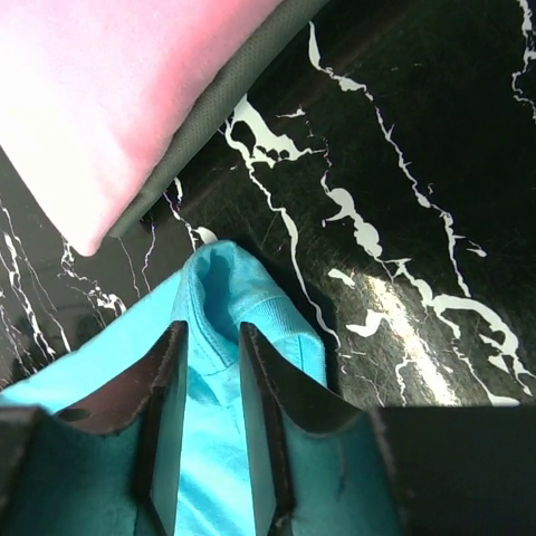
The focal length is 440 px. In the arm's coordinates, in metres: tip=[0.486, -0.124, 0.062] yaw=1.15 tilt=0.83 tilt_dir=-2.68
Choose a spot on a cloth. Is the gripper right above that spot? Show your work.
Cloth: pixel (221, 289)
Going straight down, the gripper lands at: (268, 296)
Gap right in the picture ≈ -0.024 m
Gap up in the picture ≈ -0.003 m
Picture right, in the arm's axes = (cos(yaw), sin(yaw)) = (cos(1.15), sin(1.15)) = (0.408, 0.913)
Picture up, in the arm's axes = (-sin(yaw), cos(yaw)) = (-0.913, 0.408)
Move = gap right · picture right + gap up · picture up = -0.024 · (0.408, 0.913) + (-0.003) · (-0.913, 0.408) = (-0.007, -0.023) m
New position = tip + move = (0.486, -0.124) + (-0.007, -0.023) = (0.479, -0.147) m
Distance to move = √((-0.007)² + (-0.023)²) = 0.024 m
Lined up (within 0.02 m)? 0.024 ≥ 0.02, so no
